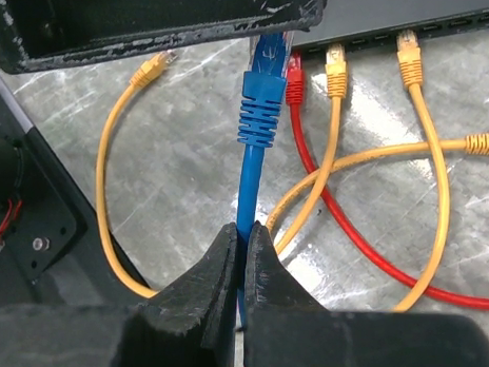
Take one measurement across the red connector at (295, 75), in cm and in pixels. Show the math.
Actual size ≈ 3.5 cm
Edges: (294, 105), (297, 53)
Apparent size = sqrt((297 - 294)^2 + (105 - 53)^2) = 52 px
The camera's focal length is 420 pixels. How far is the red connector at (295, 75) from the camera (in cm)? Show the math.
Distance from the camera = focal length * actual size / apparent size = 420 * 3.5 / 52 = 28.3 cm
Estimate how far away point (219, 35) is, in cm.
11.4
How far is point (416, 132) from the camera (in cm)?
25.7
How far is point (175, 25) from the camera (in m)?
0.114
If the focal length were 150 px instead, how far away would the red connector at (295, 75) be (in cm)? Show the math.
Distance from the camera = focal length * actual size / apparent size = 150 * 3.5 / 52 = 10.1 cm
